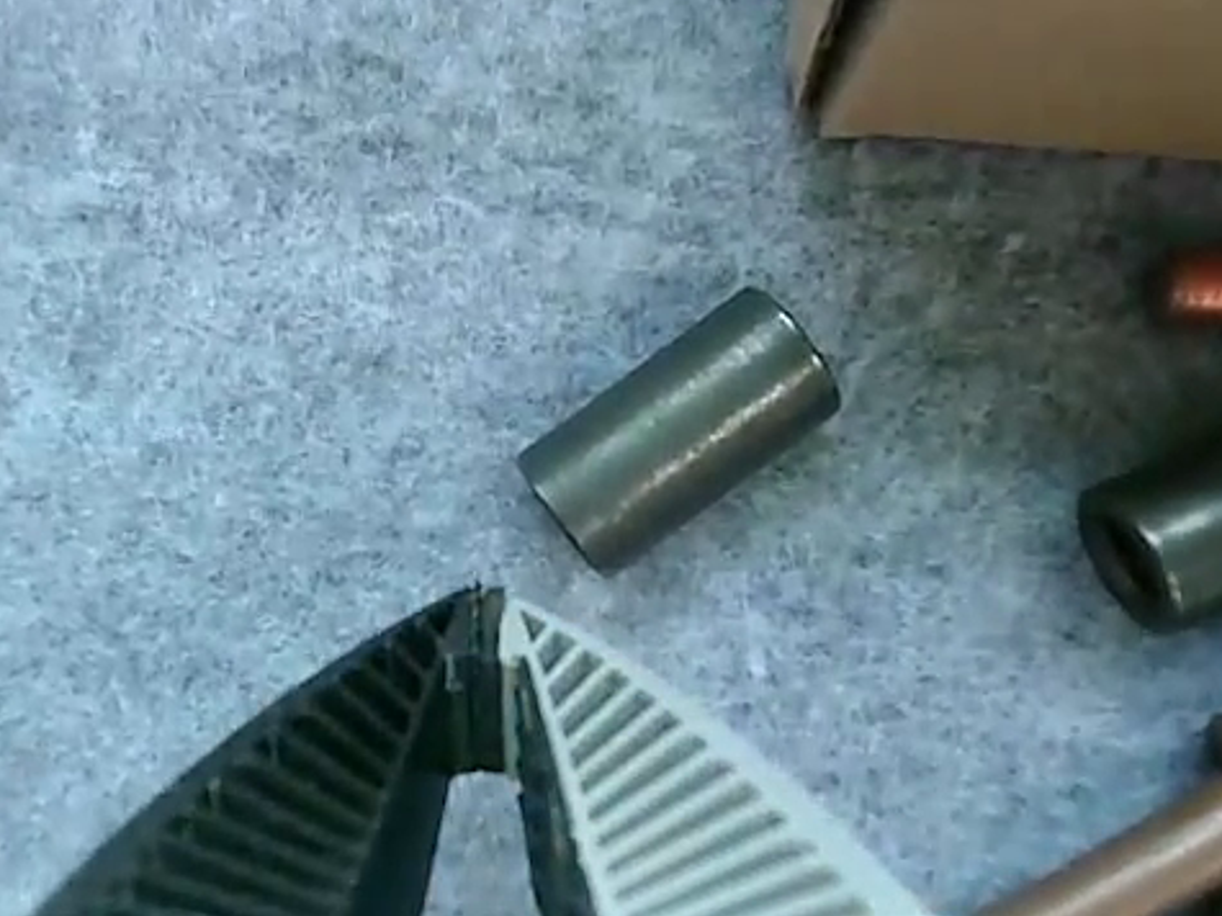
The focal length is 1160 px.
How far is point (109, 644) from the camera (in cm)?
14.0
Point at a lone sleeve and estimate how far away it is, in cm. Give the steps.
Location: (683, 430)
Edges: (557, 520), (806, 338)
Size in pixels = sqrt((806 - 557)**2 + (520 - 338)**2) = 308 px
True size ~ 3.3 cm
Distance = focal length * true size / size in pixels = 1160 * 3.3 / 308 = 12.4 cm
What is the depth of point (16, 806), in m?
0.140
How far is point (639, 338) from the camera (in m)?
0.139
